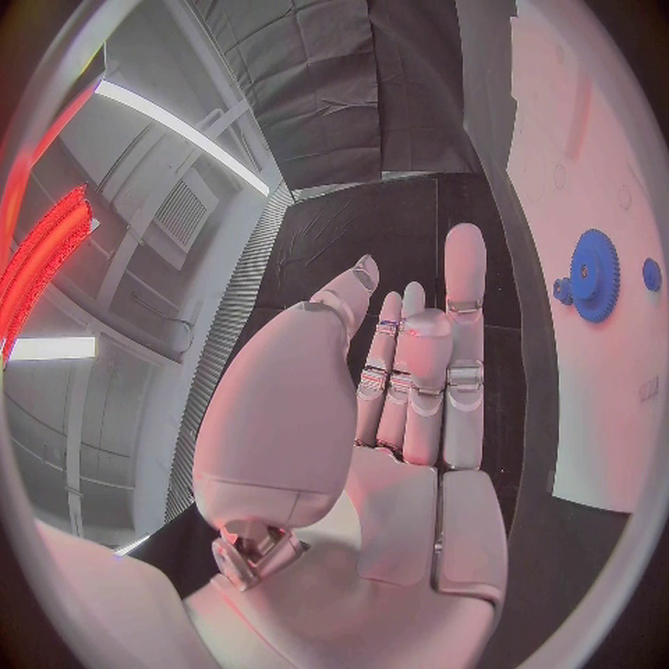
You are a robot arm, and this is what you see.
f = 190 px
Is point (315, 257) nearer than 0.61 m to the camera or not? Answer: no
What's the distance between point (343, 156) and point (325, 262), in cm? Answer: Roughly 63.9 cm.
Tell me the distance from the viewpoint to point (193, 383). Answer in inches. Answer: 53.8 in or so.
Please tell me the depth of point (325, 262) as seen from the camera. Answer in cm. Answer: It's about 111.0 cm away.
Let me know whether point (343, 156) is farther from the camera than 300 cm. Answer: no
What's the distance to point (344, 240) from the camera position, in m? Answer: Roughly 1.100 m from the viewpoint.
